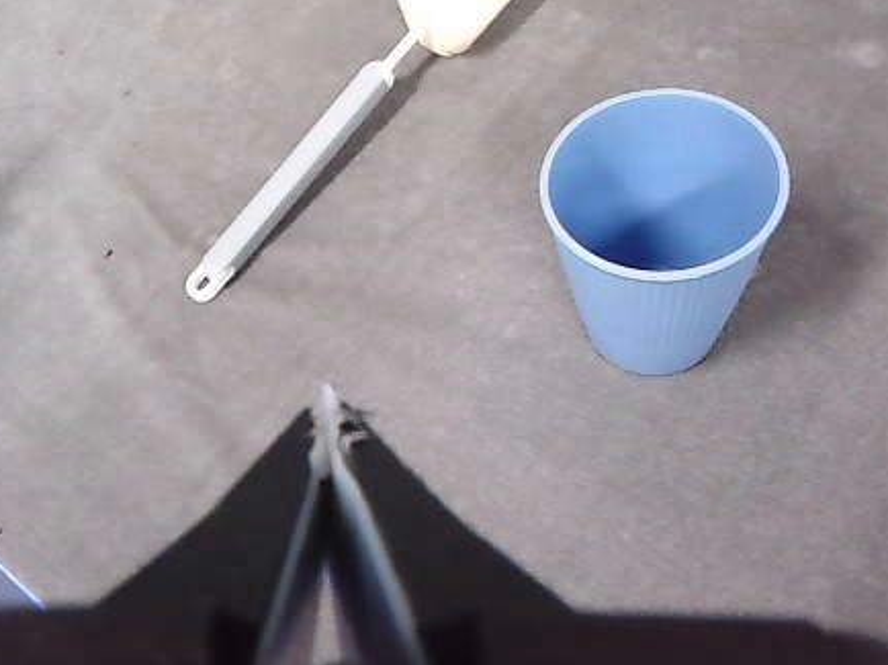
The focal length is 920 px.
The true width of the ribbed light blue cup is 8 centimeters.
